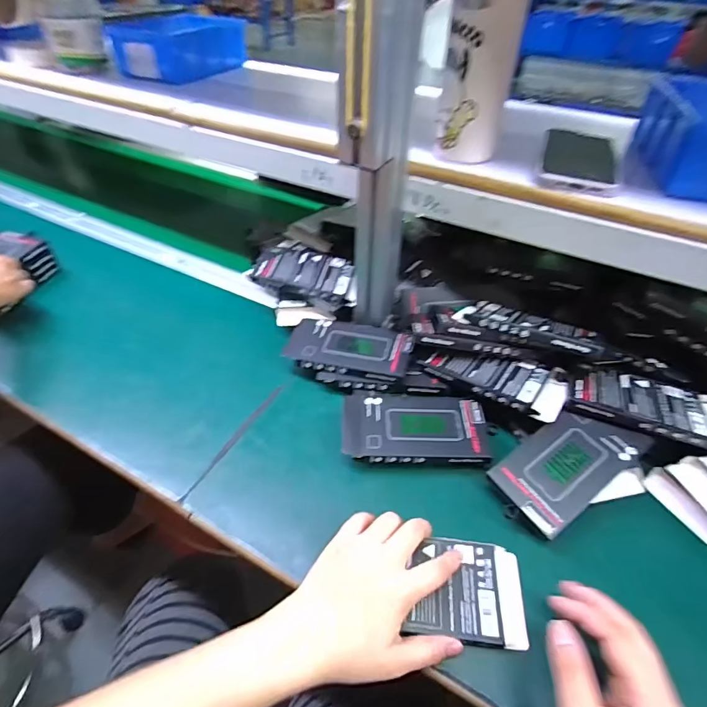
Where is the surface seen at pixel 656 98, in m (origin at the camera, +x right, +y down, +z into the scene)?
(0.326, -0.274, 0.462)

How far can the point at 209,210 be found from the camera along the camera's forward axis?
1489 millimetres

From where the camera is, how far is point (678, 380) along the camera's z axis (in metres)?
0.459

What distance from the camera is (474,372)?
0.482 m

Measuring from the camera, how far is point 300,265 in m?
0.593

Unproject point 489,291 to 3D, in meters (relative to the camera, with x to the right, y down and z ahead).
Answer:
(0.187, -0.086, 0.593)

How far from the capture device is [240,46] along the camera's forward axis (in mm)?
736

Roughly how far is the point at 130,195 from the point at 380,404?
1.297 m

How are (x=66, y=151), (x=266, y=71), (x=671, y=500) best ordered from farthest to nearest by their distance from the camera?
(x=66, y=151) → (x=266, y=71) → (x=671, y=500)

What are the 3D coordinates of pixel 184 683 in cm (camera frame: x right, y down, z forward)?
(-10.8, 21.0, 27.4)

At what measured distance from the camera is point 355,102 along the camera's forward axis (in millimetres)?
355

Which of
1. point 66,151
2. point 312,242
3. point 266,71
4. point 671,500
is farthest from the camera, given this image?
point 66,151

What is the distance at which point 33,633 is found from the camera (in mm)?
846

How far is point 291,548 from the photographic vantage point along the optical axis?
1.303 feet

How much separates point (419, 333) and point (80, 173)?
133.7 centimetres

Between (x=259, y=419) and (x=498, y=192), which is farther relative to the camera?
(x=259, y=419)

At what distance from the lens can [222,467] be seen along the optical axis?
45.6cm

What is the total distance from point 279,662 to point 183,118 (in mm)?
608

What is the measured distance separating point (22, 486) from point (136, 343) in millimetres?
274

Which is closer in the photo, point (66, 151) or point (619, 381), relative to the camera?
point (619, 381)

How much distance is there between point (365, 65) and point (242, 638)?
434 millimetres

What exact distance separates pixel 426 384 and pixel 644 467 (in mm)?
234

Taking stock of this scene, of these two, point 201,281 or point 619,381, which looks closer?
point 619,381
